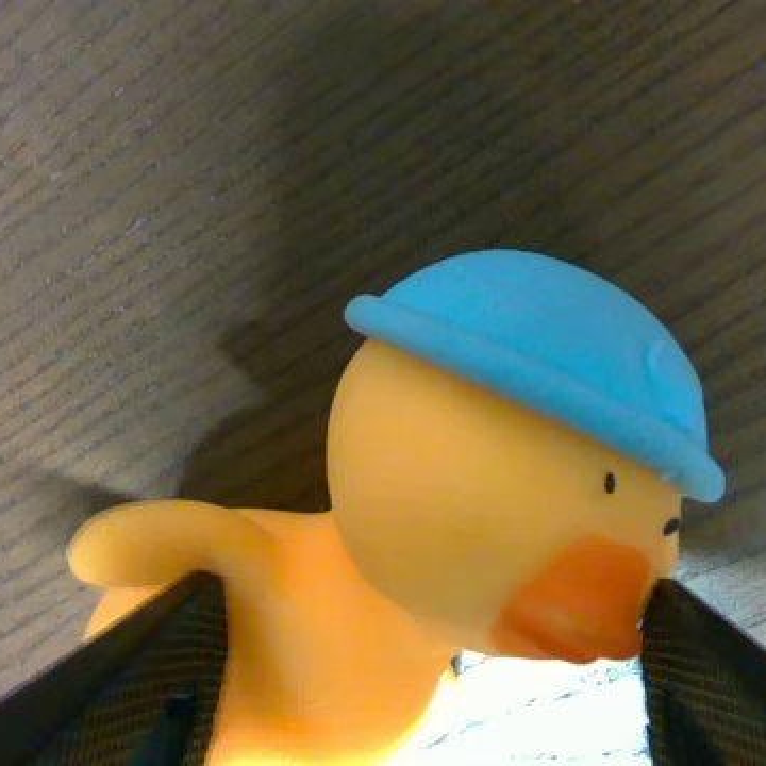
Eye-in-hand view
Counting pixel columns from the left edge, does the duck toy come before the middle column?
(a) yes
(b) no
(b) no

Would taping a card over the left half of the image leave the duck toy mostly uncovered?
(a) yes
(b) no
(a) yes

